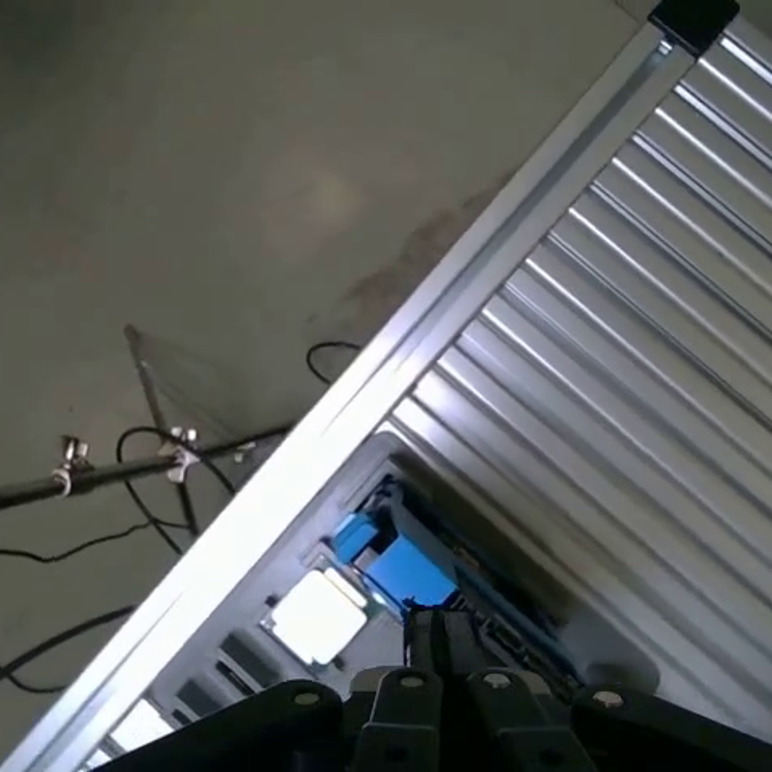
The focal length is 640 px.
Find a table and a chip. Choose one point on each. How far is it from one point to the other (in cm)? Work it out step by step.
Table: at (647, 372), depth ~ 36.9 cm
Chip: at (317, 620), depth ~ 34.8 cm
Gap across the image ~ 23.5 cm
Depth gap = 36.9 - 34.8 = 2.1 cm
Straight-line distance = sqrt(gap across the image**2 + depth gap**2) = sqrt(23.5**2 + 2.1**2) = 23.6 cm
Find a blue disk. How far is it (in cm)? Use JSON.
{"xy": [399, 566], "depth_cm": 21.1}
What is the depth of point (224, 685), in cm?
36.1
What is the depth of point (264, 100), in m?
1.26
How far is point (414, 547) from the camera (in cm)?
21.2
